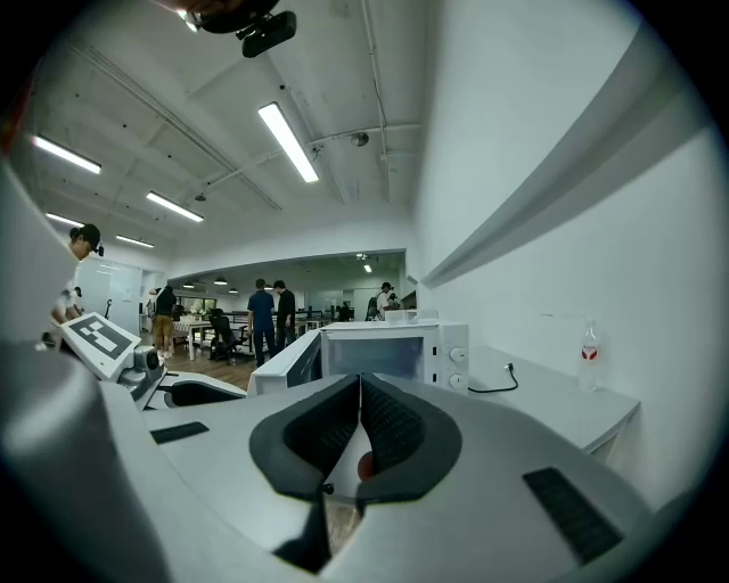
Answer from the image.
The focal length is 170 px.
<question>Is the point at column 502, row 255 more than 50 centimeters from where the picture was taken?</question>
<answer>yes</answer>
